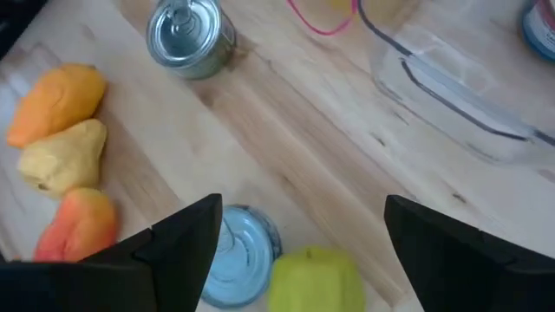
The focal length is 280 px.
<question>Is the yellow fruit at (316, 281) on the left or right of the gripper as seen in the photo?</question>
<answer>right</answer>
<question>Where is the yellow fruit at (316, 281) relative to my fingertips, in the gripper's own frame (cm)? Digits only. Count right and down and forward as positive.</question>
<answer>1.6, 8.7, 5.0</answer>
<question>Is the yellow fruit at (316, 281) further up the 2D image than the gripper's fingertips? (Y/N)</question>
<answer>N.</answer>
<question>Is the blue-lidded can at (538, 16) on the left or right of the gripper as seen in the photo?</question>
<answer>right</answer>
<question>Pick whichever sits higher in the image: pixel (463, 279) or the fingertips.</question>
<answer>The fingertips.</answer>
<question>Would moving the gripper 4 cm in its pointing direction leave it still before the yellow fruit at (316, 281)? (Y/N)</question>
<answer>Y.</answer>
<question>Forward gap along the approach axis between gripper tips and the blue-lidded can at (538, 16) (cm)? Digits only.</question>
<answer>12.7</answer>
